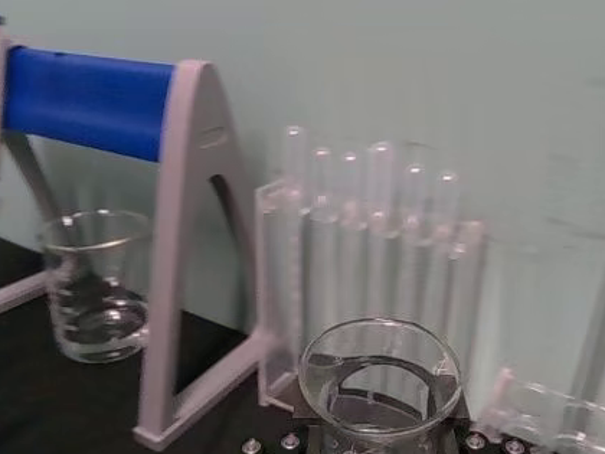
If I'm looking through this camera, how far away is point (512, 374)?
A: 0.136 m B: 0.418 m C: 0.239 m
B
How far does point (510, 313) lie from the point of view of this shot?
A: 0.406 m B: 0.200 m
A
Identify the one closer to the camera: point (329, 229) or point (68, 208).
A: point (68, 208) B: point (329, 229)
B
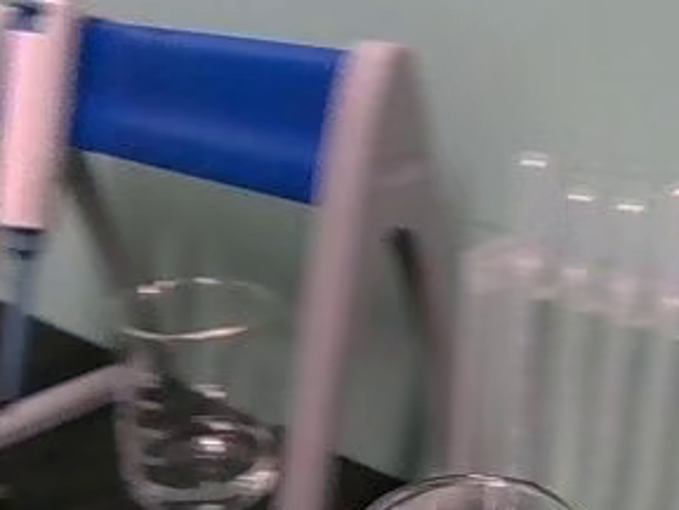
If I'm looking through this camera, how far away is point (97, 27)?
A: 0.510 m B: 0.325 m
A
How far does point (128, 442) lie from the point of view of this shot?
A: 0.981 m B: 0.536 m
B
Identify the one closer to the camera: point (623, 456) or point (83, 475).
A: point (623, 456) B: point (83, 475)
A
